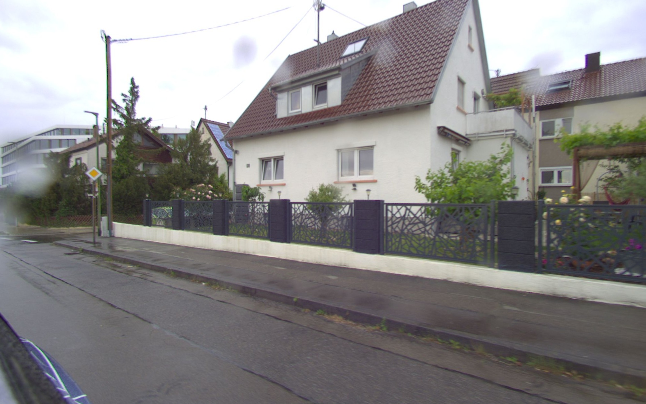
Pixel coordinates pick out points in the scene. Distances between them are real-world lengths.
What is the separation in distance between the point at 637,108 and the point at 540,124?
409 centimetres

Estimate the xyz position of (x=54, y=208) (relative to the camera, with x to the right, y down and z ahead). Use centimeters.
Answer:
(-1902, 55, 2422)

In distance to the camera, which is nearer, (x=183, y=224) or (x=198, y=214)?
(x=183, y=224)

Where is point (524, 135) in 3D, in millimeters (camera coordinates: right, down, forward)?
(8274, -2524, 13434)

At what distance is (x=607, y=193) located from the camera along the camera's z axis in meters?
16.0

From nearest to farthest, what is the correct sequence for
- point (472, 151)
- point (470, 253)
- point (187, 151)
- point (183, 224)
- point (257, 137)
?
point (470, 253), point (183, 224), point (472, 151), point (257, 137), point (187, 151)

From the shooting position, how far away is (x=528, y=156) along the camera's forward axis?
15680 millimetres

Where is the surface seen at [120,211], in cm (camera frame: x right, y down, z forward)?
(-1506, 78, 2559)

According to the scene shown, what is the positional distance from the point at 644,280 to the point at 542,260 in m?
1.15

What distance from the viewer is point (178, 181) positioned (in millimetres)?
28620

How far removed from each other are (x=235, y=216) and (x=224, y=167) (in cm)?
2799

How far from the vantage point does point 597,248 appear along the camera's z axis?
5532 mm

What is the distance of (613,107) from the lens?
1753 centimetres

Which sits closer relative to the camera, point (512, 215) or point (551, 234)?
point (551, 234)

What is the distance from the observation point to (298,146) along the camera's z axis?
13853mm

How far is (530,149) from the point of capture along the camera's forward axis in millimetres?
15776

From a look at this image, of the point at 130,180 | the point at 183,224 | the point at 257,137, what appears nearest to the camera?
the point at 183,224

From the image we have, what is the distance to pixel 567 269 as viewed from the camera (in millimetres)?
4954

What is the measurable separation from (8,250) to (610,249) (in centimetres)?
1865

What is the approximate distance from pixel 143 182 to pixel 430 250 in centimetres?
2493

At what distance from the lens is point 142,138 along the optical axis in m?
33.7

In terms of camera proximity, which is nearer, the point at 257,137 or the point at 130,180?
the point at 257,137

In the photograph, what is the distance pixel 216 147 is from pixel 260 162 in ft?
79.3
